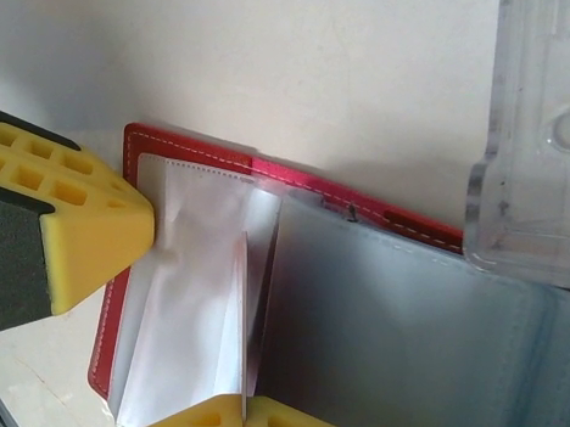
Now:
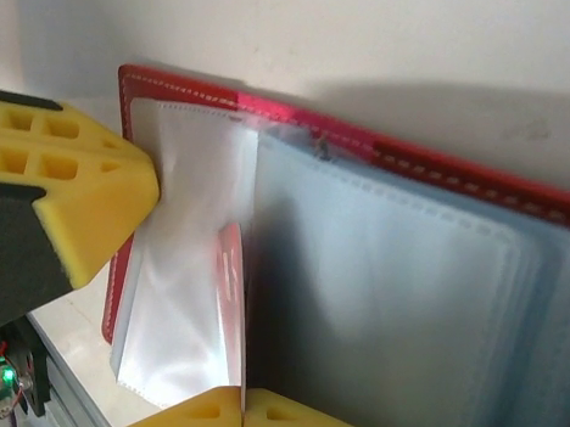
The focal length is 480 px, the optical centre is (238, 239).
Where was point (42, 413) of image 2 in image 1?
out of view
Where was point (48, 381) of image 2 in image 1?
out of view
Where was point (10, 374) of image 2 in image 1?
out of view
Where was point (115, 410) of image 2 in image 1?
out of view
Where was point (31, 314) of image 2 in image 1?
out of view
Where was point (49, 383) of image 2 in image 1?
out of view
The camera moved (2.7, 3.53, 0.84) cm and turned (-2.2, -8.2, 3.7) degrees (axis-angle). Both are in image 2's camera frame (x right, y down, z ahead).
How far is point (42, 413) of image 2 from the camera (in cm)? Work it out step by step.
In image 1: out of view, so can't triangulate
Estimated depth ≈ 35.7 cm
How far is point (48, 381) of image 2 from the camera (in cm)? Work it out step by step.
In image 1: out of view, so can't triangulate
Estimated depth ≈ 34.6 cm
